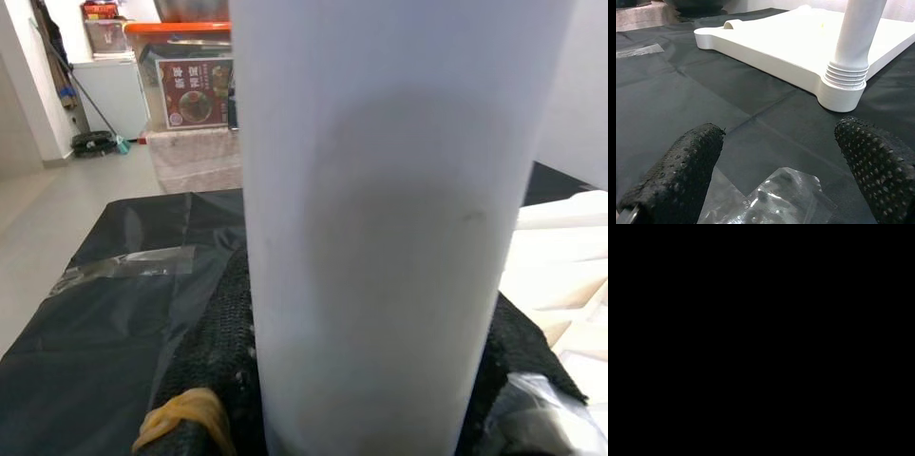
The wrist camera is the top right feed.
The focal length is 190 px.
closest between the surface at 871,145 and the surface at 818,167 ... surface at 871,145
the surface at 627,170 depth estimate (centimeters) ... 15.1
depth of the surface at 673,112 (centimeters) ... 21.4
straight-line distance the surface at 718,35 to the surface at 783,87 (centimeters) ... 19.4
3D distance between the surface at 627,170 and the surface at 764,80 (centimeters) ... 20.0
